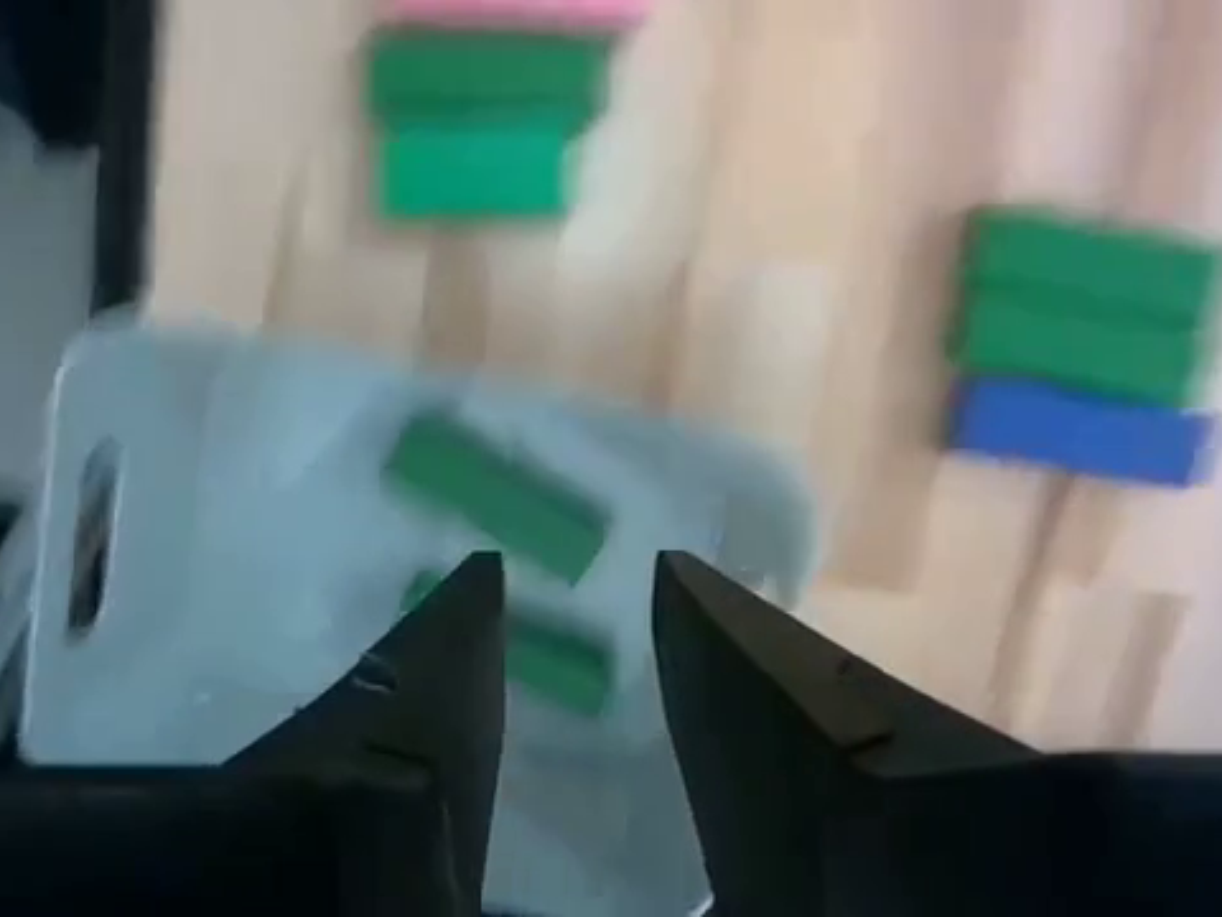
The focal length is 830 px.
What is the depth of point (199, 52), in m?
0.271
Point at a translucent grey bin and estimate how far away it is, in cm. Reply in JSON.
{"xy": [271, 551], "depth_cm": 29.2}
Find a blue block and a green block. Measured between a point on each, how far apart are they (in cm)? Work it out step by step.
Blue block: pixel (1101, 436), depth ≈ 25.2 cm
Green block: pixel (451, 472), depth ≈ 26.5 cm
Offset in the image plane ≈ 20.0 cm
Depth offset = 26.5 - 25.2 = 1.3 cm
Total distance = √(offset in the image plane² + depth offset²) = √(20.0² + 1.3²) = 20.0 cm
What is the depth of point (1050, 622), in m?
0.277
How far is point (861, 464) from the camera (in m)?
0.274
